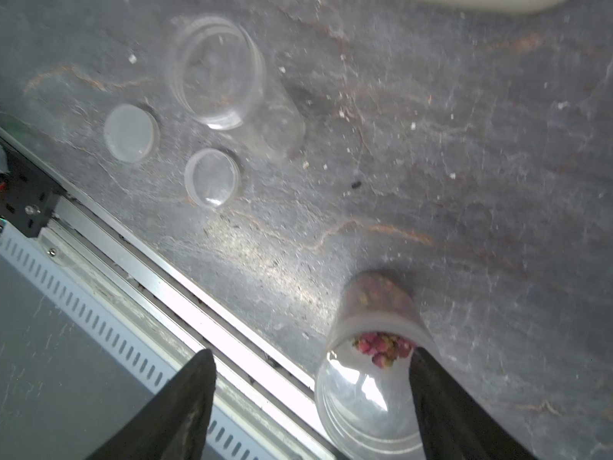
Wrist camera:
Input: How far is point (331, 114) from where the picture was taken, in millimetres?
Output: 238
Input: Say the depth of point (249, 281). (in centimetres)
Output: 26.4
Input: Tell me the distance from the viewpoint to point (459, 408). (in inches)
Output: 2.9
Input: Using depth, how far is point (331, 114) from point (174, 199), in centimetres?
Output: 18.3
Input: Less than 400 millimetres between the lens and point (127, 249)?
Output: Yep
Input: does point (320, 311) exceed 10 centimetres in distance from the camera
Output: Yep
